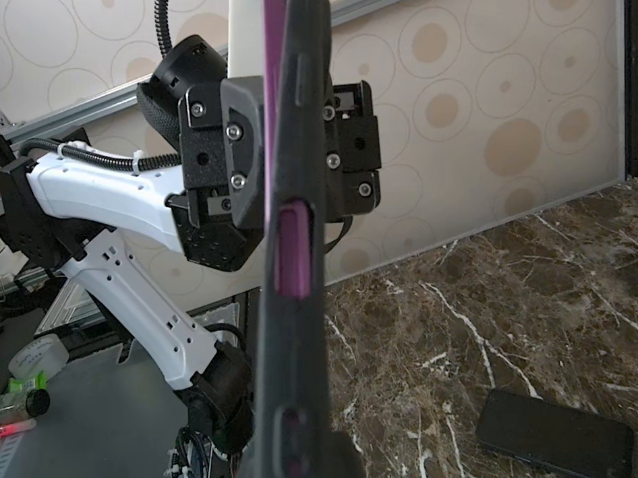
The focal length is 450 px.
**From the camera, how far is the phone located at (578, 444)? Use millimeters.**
475

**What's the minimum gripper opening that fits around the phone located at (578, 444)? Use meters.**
0.070

